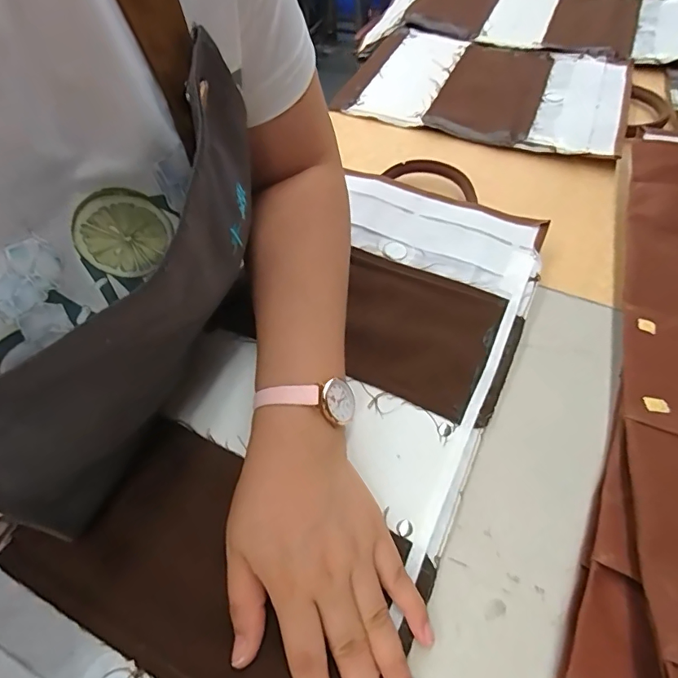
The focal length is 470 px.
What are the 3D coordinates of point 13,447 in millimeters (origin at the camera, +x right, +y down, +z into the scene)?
(-137, 46, 198)

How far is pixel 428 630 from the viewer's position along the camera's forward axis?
0.259 metres

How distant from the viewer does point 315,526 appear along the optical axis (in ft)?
0.849

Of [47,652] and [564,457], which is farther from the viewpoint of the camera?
[564,457]

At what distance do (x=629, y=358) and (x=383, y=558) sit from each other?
225mm

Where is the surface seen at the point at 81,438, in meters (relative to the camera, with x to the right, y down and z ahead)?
(-0.126, 0.048, 0.232)

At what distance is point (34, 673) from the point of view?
244mm

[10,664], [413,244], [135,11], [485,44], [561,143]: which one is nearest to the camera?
[135,11]

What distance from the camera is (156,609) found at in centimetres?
26.7

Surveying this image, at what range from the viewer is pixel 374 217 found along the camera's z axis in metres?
0.448

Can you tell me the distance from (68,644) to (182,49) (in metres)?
0.302

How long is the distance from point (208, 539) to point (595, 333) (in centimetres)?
32.8

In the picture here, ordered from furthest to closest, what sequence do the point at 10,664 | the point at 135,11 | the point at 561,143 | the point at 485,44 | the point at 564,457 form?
1. the point at 485,44
2. the point at 561,143
3. the point at 564,457
4. the point at 10,664
5. the point at 135,11

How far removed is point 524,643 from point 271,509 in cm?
15.8

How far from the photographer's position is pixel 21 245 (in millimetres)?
184

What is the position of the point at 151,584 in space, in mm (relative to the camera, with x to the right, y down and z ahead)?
(-109, 143, 274)

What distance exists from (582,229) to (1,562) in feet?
1.733

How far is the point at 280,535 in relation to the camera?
0.258m

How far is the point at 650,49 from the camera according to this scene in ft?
2.120

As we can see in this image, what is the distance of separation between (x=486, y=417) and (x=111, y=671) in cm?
26.8

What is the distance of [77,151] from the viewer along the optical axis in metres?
0.188

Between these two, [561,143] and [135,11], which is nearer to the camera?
[135,11]
